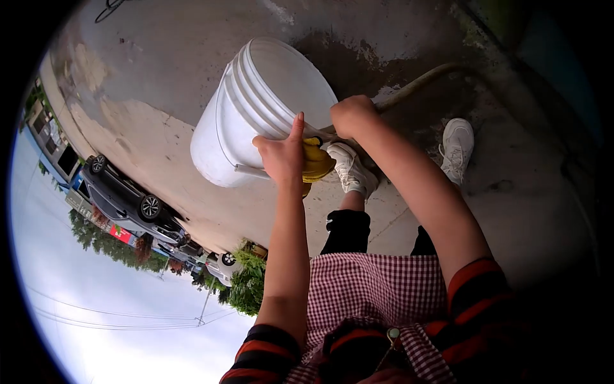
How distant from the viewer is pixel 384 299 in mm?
329

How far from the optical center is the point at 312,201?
1.098m

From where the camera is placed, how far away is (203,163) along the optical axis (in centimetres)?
47.3

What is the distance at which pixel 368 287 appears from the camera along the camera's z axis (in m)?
0.374

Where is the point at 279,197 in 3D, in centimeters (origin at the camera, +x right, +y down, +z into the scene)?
(-4.9, 0.3, 30.8)

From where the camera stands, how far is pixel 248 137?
40.1 cm

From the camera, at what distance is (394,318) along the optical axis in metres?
0.299

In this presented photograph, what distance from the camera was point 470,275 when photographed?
14.8 cm

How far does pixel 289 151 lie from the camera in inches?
12.33

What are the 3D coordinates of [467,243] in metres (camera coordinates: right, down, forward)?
(0.176, 0.053, 0.164)

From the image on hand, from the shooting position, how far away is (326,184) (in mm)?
926

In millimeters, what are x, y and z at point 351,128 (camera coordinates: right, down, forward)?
(55, -92, 254)
